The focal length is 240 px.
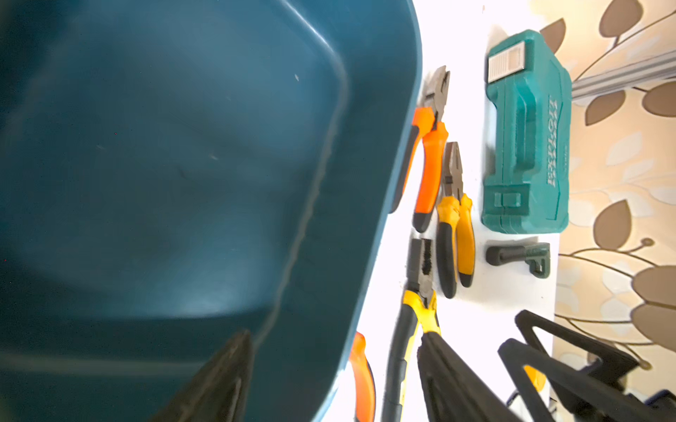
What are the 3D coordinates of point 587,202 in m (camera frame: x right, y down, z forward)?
(0.611, -0.015, 0.574)

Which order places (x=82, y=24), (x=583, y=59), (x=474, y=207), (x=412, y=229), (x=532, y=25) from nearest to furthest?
(x=82, y=24) < (x=412, y=229) < (x=474, y=207) < (x=532, y=25) < (x=583, y=59)

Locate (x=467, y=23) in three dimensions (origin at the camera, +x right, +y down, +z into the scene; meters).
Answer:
(0.168, -0.224, 0.302)

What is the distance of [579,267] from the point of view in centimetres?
56.7

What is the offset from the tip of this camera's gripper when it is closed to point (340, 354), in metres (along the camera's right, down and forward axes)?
(0.002, 0.014, 0.017)

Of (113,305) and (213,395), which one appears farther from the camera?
(113,305)

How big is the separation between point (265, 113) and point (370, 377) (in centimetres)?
20.3

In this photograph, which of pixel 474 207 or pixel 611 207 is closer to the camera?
pixel 474 207

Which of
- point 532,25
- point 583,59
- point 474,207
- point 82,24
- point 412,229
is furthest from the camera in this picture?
point 583,59

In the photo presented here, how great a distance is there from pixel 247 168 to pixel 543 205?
14.75 inches

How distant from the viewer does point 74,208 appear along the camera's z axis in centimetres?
10.3

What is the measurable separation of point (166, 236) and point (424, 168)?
0.752 ft

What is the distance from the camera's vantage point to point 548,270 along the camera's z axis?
1.429ft

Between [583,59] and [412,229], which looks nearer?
[412,229]

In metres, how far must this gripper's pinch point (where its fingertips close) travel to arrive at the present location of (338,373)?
0.027

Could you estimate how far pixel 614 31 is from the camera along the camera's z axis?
0.476 metres

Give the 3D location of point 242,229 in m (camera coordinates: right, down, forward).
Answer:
(-0.057, 0.012, 0.145)

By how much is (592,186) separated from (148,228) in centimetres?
85.0

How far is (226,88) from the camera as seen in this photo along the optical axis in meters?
0.139

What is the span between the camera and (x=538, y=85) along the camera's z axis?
29.9 centimetres

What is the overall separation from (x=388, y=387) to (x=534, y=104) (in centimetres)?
36.6

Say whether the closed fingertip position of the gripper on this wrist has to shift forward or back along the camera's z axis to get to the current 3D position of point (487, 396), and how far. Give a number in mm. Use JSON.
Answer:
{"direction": "back", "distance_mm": 33}

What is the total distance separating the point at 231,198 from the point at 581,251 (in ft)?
2.590

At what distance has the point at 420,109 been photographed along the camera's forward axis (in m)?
0.232

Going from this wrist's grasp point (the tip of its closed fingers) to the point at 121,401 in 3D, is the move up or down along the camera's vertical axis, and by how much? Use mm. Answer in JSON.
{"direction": "down", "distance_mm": 27}

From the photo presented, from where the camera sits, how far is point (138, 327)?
11.6cm

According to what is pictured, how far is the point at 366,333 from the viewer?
0.212m
